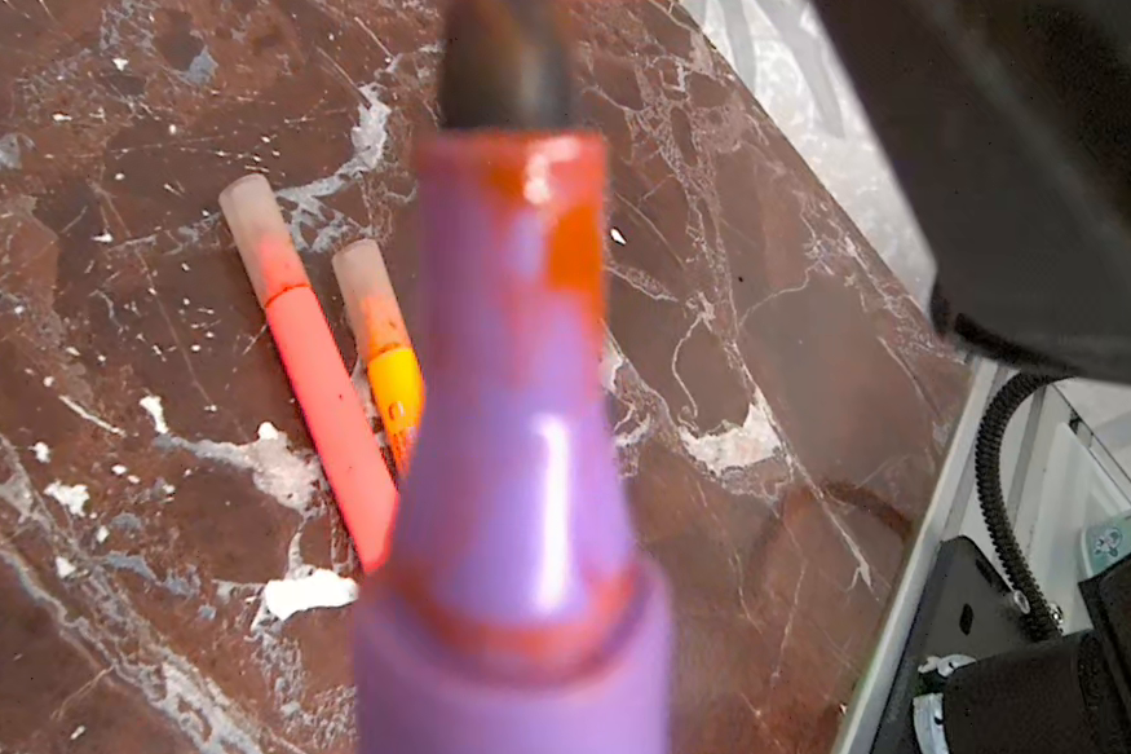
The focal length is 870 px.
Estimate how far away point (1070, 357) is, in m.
0.074
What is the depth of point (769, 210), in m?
0.461
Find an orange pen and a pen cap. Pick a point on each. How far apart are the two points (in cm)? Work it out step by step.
Orange pen: pixel (394, 379), depth ≈ 25.5 cm
Pen cap: pixel (248, 202), depth ≈ 25.5 cm
Difference across the image ≈ 6.5 cm
Depth difference = 25.5 - 25.5 = 0.0 cm
Total distance = √(difference across the image² + depth difference²) = √(6.5² + 0.0²) = 6.5 cm
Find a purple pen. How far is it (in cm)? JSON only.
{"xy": [533, 746], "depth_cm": 4.8}
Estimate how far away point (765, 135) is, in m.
0.504
